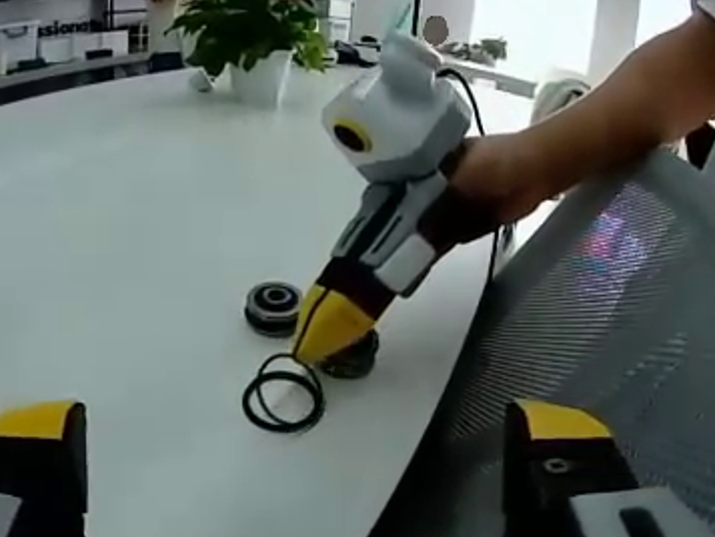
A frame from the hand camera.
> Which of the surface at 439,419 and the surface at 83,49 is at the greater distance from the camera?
surface at 83,49
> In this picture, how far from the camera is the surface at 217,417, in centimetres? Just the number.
22.6
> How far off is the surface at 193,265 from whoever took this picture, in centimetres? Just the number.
34.7
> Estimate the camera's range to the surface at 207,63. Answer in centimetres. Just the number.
83.4
